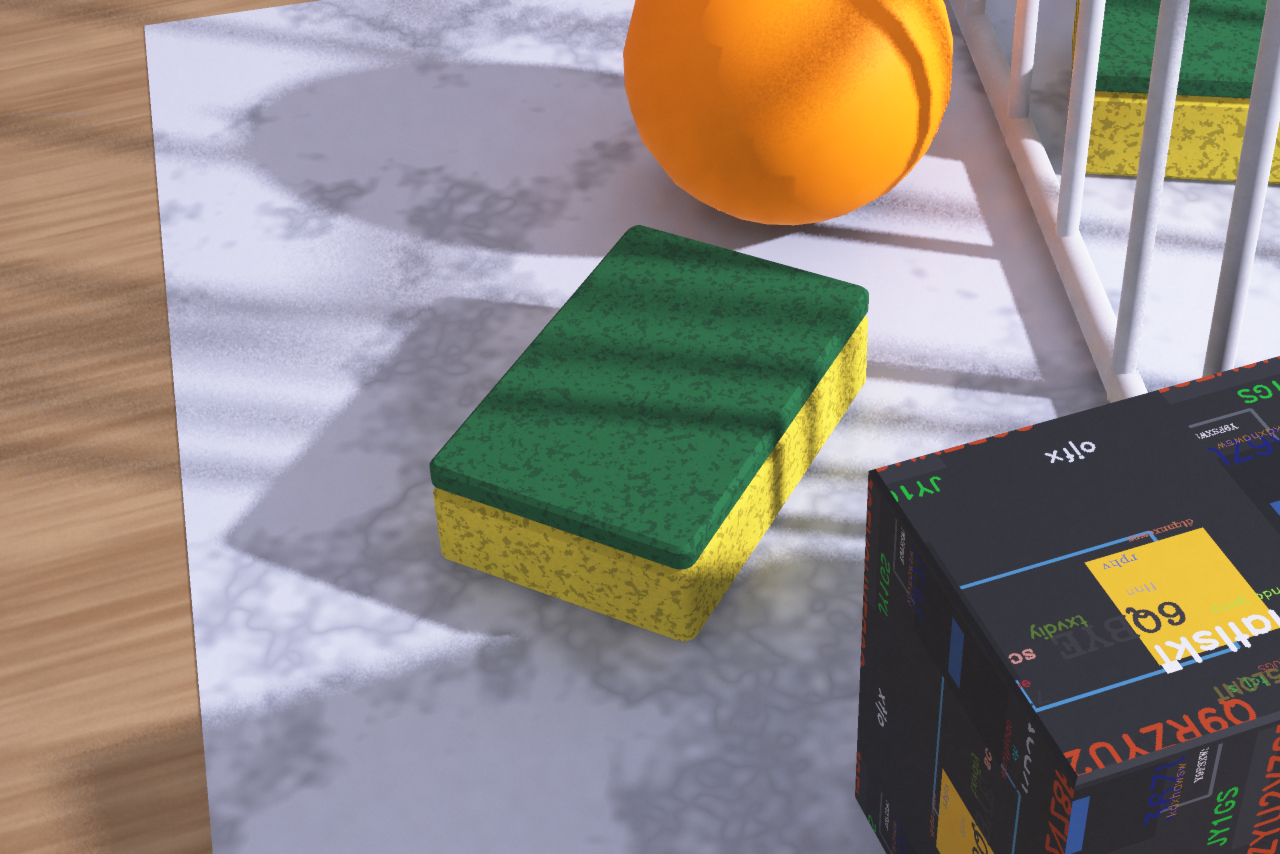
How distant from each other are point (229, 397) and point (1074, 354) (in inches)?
7.26

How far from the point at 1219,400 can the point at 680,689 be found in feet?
0.389

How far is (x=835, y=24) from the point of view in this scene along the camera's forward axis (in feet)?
1.524

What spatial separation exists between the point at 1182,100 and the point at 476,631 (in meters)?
0.213

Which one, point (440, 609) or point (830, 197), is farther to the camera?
point (830, 197)

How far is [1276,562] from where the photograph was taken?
12.32 inches

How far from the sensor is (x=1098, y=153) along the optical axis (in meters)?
0.517

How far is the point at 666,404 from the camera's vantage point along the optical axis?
42.6cm

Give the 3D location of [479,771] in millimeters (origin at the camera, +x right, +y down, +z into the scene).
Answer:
(-29, 62, 393)

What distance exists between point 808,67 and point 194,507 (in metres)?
0.159

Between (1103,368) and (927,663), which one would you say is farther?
(1103,368)

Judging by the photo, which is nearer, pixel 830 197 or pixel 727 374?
pixel 727 374

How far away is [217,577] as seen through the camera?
0.432m

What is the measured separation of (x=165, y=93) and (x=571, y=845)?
27.0 cm

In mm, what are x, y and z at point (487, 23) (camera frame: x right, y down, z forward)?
(-41, -109, 586)

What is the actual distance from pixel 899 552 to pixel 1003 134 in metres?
0.226

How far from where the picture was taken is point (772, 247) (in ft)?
1.661

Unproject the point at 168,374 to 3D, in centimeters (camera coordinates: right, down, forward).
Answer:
(-10.4, -1.2, 48.1)

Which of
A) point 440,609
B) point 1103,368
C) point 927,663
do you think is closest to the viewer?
point 927,663

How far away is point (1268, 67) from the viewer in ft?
1.144

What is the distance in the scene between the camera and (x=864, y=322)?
0.455m

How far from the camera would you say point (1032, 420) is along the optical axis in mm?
458

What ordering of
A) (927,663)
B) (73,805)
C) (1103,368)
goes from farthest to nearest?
1. (1103,368)
2. (73,805)
3. (927,663)
